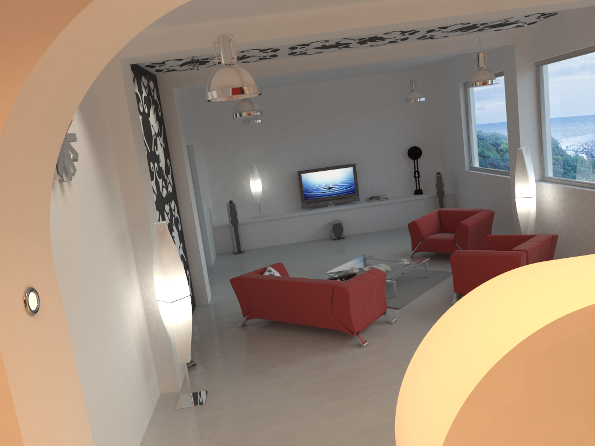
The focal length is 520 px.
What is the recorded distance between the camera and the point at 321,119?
11915 mm

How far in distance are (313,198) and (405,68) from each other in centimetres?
351

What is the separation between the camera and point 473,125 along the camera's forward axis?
10376mm

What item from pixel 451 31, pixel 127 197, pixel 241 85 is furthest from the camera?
pixel 451 31

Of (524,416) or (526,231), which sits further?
(526,231)

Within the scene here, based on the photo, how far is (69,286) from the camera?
3402mm

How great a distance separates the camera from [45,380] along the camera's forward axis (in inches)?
73.4

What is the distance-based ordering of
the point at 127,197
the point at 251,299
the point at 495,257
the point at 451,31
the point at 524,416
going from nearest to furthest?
the point at 524,416, the point at 127,197, the point at 495,257, the point at 251,299, the point at 451,31

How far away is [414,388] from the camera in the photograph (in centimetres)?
212

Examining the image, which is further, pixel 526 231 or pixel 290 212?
pixel 290 212

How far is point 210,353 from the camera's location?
20.1 ft

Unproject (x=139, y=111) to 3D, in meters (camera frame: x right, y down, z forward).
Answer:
(-1.87, -1.32, 6.09)

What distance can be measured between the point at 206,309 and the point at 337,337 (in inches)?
99.0

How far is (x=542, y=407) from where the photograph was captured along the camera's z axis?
5.79 ft

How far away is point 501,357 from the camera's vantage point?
5.67 ft

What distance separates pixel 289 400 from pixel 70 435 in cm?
302

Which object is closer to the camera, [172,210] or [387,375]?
[387,375]

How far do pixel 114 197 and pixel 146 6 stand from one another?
3.13 metres

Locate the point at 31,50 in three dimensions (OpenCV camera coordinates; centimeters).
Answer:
(-76, -49, 148)

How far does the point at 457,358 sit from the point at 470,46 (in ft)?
22.3

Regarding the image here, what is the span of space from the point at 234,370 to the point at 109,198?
2313 mm

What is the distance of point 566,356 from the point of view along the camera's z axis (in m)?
1.74

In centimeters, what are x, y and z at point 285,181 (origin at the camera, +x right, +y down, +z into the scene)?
(-28, -97, 1209)
